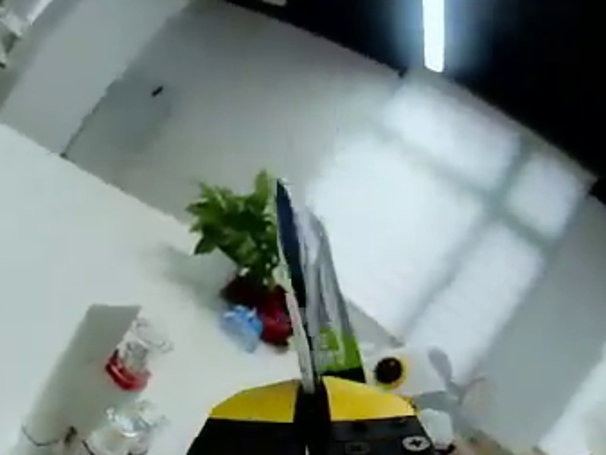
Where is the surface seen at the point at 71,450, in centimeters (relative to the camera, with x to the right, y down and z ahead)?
(-20.8, 20.3, 25.2)

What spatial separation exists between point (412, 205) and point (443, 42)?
3.976 ft

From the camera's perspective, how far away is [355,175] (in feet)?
8.441

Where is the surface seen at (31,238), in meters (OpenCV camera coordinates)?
(-0.469, 0.022, 0.536)

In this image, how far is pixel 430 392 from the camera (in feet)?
0.813

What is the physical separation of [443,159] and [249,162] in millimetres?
1388

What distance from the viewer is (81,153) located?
3.050m

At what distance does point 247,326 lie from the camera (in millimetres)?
892

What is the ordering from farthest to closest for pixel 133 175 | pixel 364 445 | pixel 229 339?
1. pixel 133 175
2. pixel 229 339
3. pixel 364 445

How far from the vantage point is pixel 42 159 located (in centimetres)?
89.2

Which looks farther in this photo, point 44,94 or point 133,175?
point 133,175

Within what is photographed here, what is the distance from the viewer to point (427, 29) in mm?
2185

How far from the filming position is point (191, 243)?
1.478m

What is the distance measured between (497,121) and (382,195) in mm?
1085

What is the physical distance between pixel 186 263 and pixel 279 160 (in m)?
1.625

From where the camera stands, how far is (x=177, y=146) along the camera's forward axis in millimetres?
2866

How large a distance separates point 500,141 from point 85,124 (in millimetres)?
3582

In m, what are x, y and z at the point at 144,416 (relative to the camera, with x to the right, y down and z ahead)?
(-0.120, 0.145, 0.247)

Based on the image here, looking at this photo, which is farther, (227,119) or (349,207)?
(227,119)

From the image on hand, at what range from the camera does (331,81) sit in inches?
110.54

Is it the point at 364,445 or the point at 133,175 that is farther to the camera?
the point at 133,175

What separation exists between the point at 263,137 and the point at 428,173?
1.220m

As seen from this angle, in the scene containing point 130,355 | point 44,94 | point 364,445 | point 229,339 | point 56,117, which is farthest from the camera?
point 56,117
